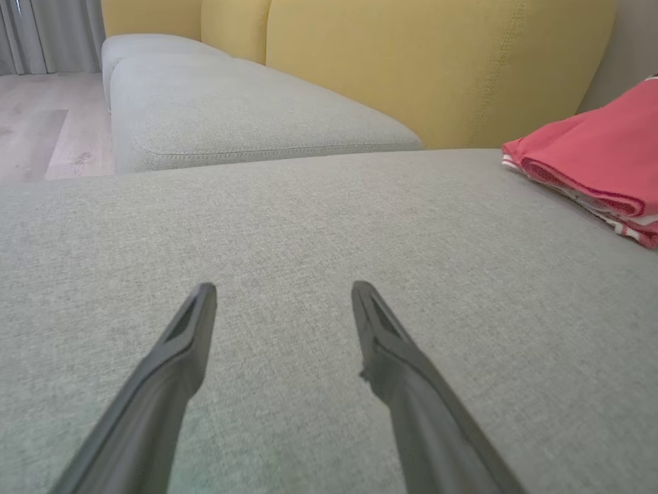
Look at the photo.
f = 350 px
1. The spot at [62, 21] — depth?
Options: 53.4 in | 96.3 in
96.3 in
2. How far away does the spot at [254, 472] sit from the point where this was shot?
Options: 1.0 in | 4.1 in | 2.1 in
4.1 in
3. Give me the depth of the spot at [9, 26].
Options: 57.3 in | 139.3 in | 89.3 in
89.3 in
